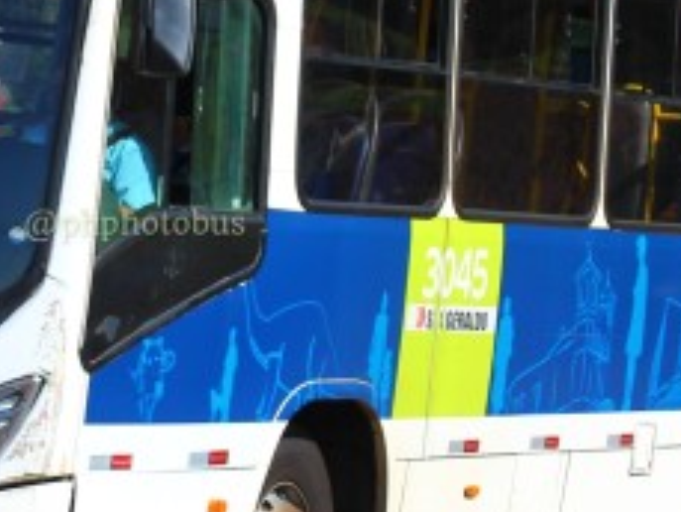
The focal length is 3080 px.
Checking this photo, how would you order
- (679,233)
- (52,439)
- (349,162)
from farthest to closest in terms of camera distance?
(679,233), (349,162), (52,439)

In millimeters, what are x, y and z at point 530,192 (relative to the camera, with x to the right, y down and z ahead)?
(736, -248, 11980)

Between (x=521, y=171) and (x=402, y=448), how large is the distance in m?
1.35

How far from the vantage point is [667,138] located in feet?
42.9

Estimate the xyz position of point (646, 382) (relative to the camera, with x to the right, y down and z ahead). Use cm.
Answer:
(128, 53, 1299)

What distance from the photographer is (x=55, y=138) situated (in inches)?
365

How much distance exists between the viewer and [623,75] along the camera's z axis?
12.6m

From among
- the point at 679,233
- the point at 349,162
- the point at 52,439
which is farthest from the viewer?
the point at 679,233

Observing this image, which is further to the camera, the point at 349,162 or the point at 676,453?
the point at 676,453

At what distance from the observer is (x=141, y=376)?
31.5 ft

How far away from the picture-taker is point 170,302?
9762 mm

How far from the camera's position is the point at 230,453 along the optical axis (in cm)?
1008

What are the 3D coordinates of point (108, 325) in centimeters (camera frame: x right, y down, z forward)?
(-71, 21, 942)

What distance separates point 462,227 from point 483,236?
6.7 inches

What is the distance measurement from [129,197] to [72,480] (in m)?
0.92

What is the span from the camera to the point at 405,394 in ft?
36.6

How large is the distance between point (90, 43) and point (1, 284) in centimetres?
78

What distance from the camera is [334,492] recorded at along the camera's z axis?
11132 mm

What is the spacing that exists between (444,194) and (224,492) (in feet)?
5.97

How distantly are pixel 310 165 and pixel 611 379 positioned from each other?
2.59 meters

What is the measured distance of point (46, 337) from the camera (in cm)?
917

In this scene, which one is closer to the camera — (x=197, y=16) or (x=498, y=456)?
(x=197, y=16)

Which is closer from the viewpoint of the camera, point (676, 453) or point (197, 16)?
point (197, 16)
